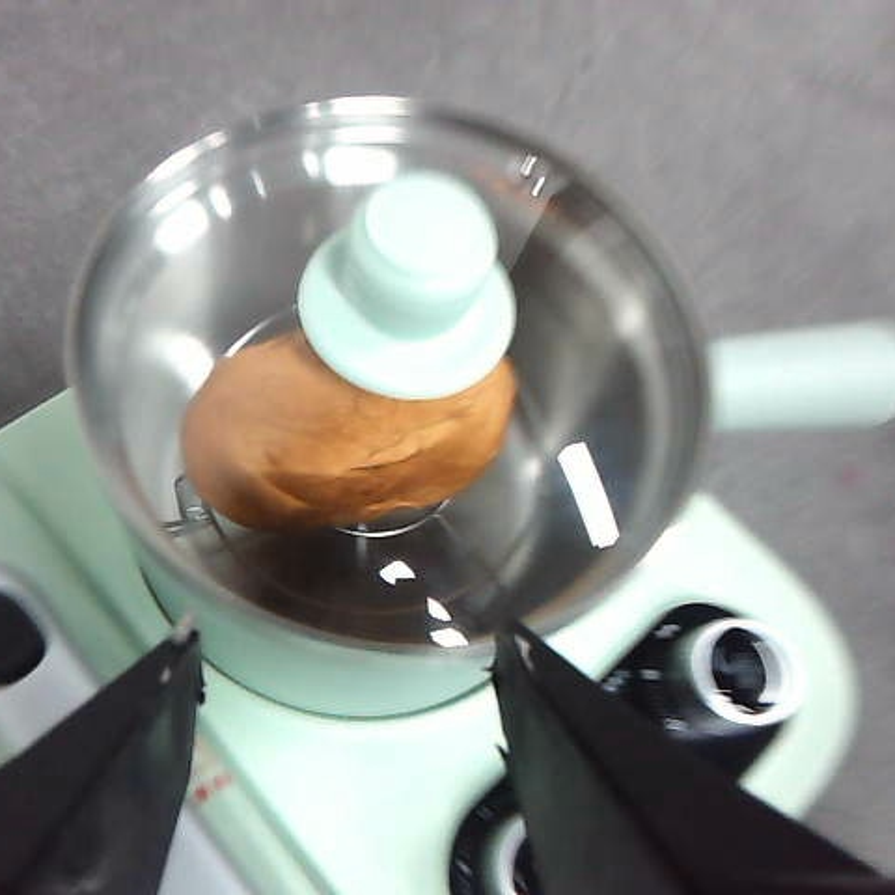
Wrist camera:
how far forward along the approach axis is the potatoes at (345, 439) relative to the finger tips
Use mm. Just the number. 78
